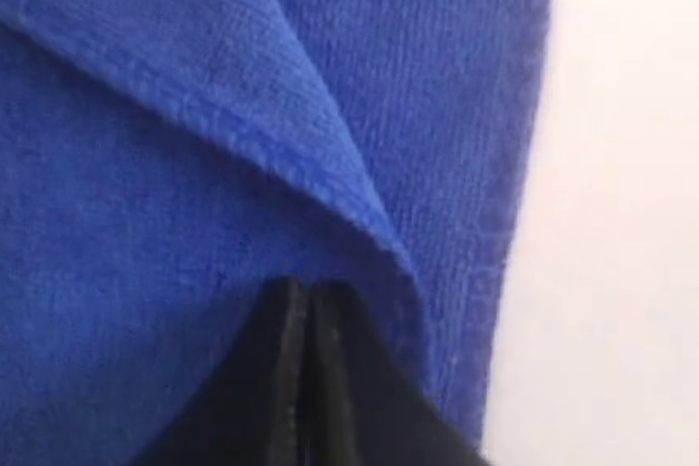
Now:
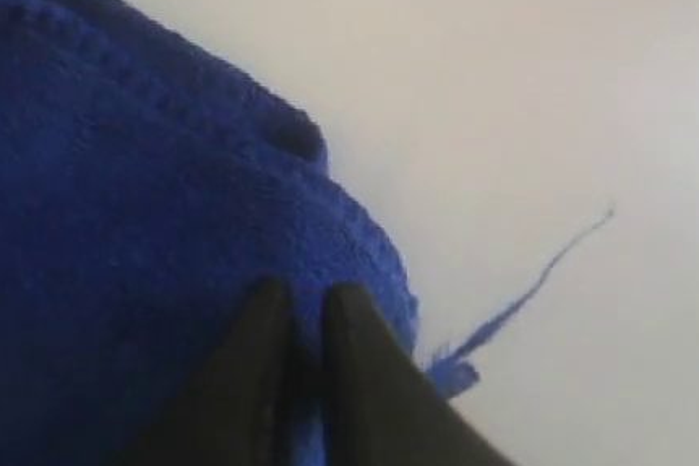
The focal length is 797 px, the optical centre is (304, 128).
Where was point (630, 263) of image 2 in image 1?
out of view
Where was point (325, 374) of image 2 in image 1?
on the gripper
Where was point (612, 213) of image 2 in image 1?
out of view
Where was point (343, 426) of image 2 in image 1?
on the gripper
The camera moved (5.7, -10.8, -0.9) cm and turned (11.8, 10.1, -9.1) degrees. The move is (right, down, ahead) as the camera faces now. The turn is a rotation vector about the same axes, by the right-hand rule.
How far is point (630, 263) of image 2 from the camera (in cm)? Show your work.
Same point in image 1: out of view, so can't triangulate
Estimated depth ≈ 16.8 cm
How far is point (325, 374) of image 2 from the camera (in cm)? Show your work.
Same point in image 1: it moves with the camera, so can't triangulate
Estimated depth ≈ 10.2 cm
